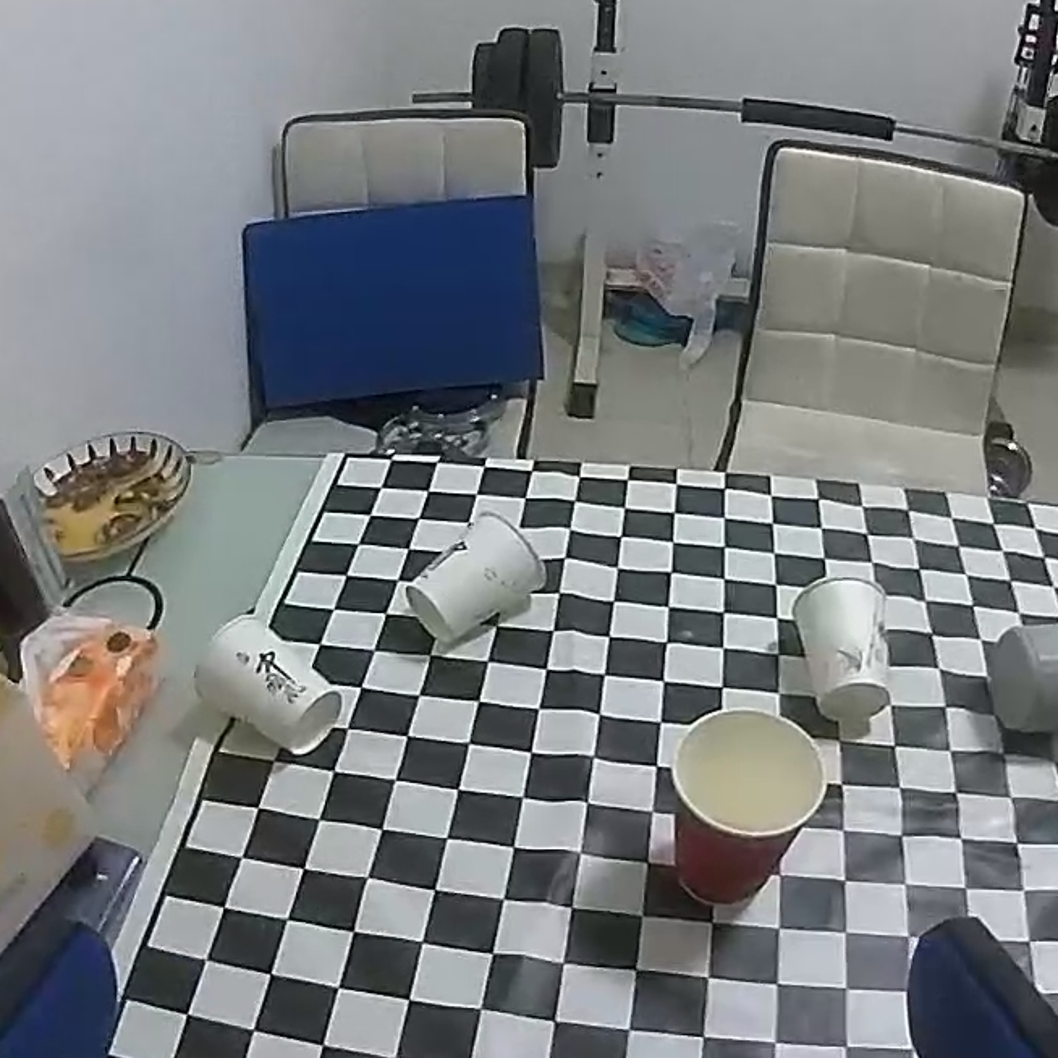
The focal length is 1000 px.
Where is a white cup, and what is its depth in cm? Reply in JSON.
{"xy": [486, 579], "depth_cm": 76.4}
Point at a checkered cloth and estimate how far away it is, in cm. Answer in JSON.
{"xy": [432, 1047], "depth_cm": 55.7}
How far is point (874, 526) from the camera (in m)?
0.872
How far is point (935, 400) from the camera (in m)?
1.464
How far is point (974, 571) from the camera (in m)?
0.830
